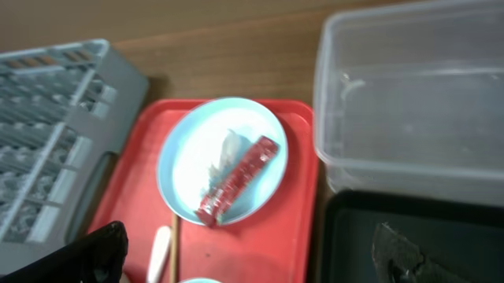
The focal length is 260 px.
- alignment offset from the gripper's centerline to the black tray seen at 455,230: 20 centimeters right and 11 centimeters down
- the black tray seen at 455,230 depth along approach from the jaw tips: 12 centimeters
